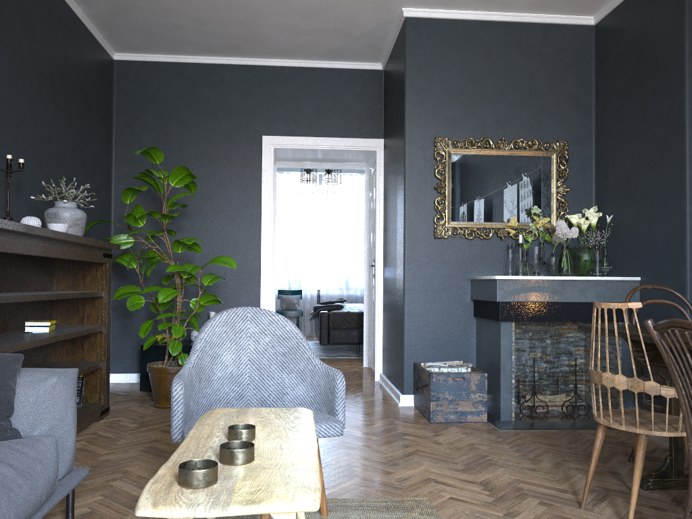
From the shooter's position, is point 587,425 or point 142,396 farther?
point 142,396

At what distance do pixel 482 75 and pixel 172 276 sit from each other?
2858 millimetres

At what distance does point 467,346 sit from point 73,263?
113 inches

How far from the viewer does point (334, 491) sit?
2.63 meters

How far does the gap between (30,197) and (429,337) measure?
114 inches

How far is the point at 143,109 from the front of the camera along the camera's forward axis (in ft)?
18.1

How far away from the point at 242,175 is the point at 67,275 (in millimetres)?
1988

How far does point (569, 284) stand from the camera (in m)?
4.00

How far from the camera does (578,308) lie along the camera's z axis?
402 centimetres

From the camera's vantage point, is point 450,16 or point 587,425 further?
point 450,16

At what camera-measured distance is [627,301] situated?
3164 millimetres

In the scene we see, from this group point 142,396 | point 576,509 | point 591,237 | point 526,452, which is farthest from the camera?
point 142,396

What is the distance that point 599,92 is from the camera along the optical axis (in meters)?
4.61

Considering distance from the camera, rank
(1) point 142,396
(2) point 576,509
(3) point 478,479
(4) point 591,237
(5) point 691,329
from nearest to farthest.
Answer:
(5) point 691,329 → (2) point 576,509 → (3) point 478,479 → (4) point 591,237 → (1) point 142,396

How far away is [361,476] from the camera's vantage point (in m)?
2.83

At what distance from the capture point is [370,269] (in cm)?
655

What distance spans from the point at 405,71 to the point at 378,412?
255cm

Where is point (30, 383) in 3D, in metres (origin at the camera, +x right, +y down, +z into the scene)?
(-1.08, 0.39, 2.04)

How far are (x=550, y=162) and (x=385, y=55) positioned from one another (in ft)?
6.03

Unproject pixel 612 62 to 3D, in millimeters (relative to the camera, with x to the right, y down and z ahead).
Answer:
(1966, -1523, 4418)

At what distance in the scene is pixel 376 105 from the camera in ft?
18.7

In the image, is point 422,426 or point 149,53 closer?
point 422,426

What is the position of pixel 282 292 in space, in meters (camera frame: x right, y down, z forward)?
(-1.07, 0.40, 10.00)
